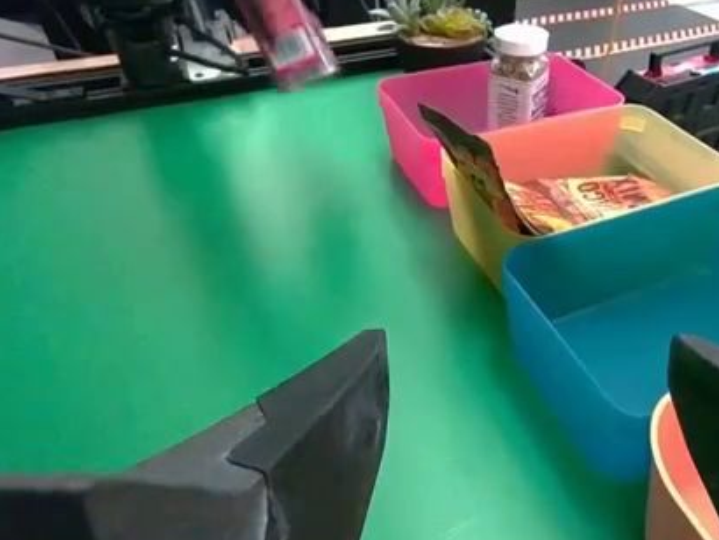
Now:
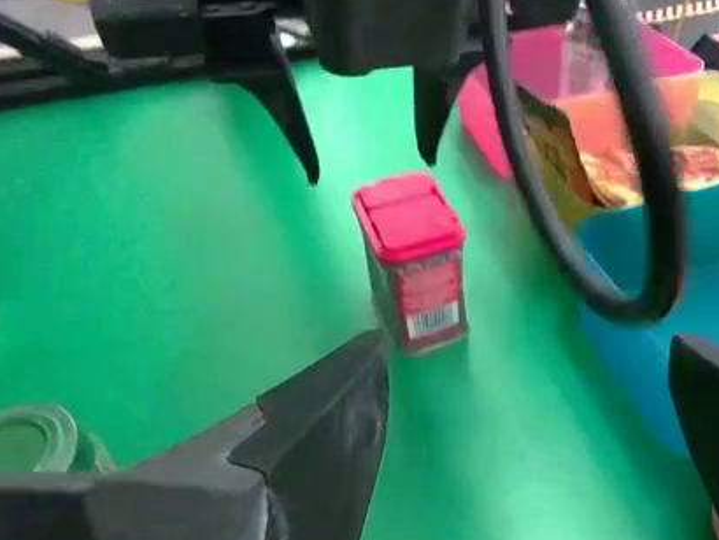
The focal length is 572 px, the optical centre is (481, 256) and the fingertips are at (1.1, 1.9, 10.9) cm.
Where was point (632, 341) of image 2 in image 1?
[564, 366]
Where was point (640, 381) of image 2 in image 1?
[572, 406]
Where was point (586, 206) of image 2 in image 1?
[513, 234]
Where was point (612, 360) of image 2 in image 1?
[544, 386]
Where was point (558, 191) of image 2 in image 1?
[485, 221]
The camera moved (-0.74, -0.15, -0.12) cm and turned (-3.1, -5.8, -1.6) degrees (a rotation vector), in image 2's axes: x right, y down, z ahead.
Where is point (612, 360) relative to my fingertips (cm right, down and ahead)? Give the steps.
Same point in image 1: (544, 386)
Lens distortion: small
Corrected for the turn = (544, 386) rotated by (3.1, 5.8, 1.6) degrees = (599, 358)
Disparity in x = 599 - 612 = -13 px
Pixels from centre = 599 - 481 = 118 px
Depth = (focal length × move right - pixels from centre × move ahead) / disparity = (572 × (-0.74) - 118 × (-0.12)) / (-13) = (-423.28 - (-14.16)) / (-13) = -409.12 / (-13) = 31.5 cm
Right of the camera = (x - centre x) × depth / focal length = (612 - 481) × 31.5 / 572 = 7.2 cm
Down from the camera = (y - centre y) × depth / focal length = (360 - 256) × 31.5 / 572 = 5.7 cm
From the fingertips = (right, down, depth) - fingertips = (7.2, 5.7, 31.5) - (1.1, 1.9, 10.9) = (6.1, 3.8, 20.6) cm
Between the fingers? no
